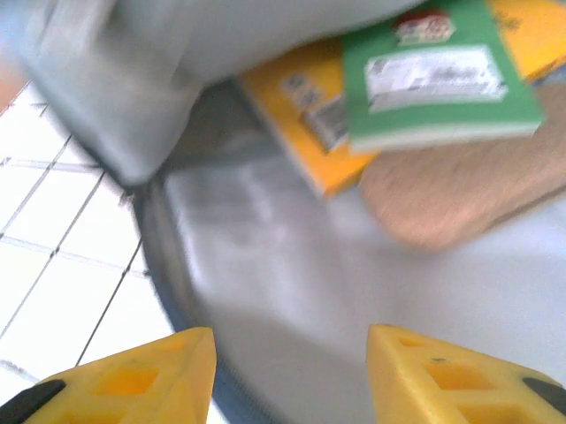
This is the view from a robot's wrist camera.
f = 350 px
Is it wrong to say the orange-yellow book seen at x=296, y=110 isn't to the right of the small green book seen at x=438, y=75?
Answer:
no
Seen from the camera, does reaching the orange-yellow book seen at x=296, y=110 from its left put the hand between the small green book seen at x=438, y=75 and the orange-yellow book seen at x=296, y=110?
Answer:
no
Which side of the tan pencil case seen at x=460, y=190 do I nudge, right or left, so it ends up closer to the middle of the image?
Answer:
right
